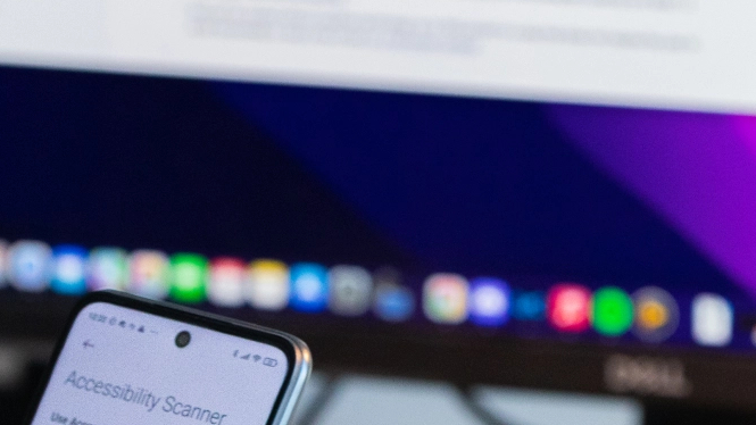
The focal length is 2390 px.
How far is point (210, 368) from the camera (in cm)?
60.3
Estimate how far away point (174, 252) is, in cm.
89.9
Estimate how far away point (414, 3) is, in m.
0.865
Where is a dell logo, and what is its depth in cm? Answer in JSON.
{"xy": [646, 376], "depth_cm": 87.3}
